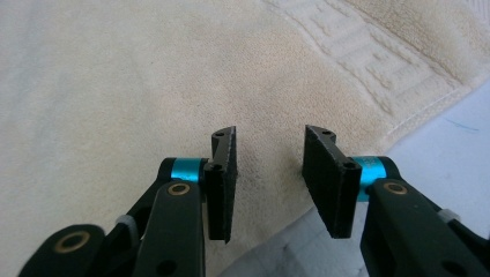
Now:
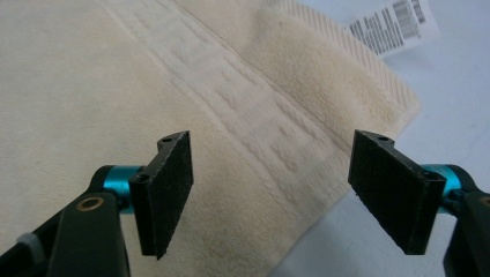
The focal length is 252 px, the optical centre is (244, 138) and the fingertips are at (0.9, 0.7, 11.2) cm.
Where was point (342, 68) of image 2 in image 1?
[444, 1]
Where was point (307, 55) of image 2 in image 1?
out of view
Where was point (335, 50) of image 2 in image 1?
out of view
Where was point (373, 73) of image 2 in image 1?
[476, 7]
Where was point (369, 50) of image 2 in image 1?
out of view
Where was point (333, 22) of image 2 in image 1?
out of view
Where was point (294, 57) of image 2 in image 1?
out of view
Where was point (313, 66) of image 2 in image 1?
out of view
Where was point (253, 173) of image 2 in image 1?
[350, 87]
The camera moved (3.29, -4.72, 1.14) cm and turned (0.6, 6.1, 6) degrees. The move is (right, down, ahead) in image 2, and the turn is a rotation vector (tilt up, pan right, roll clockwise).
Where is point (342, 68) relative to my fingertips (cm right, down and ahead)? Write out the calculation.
Match in image 1: (444, 1)
Lens distortion: small
Corrected for the turn = (444, 1) rotated by (-0.6, -6.1, -6) degrees = (389, -3)
Parallax in y = -3 − 68 = -71 px
Pixels from centre = -3 − 138 = -141 px
Depth = (focal length × move down − pixels from centre × move ahead) / parallax = (252 × (-4.72) − (-141) × 1.14) / (-71) = (-1189.44 − (-160.74)) / (-71) = -1028.7 / (-71) = 14.5 cm
Right of the camera = (x − centre x) × depth / focal length = (342 − 244) × 14.5 / 252 = 5.6 cm
Down from the camera = (y − centre y) × depth / focal length = (68 − 138) × 14.5 / 252 = -4.0 cm
Offset = (right, down, depth) − fingertips = (5.6, -4.0, 14.5) − (0.9, 0.7, 11.2) = (4.7, -4.7, 3.3) cm
Between the fingers? no
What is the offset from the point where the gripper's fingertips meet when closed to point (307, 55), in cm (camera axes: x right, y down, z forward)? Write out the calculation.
Match in image 1: out of view, so can't triangulate
Depth ≈ 14.7 cm
Right of the camera = (x − centre x) × depth / focal length = (307 − 244) × 14.7 / 252 = 3.7 cm
Down from the camera = (y − centre y) × depth / focal length = (55 − 138) × 14.7 / 252 = -4.8 cm
Offset = (right, down, depth) − fingertips = (3.7, -4.8, 14.7) − (0.9, 0.7, 11.2) = (2.8, -5.5, 3.5) cm
Between the fingers? no
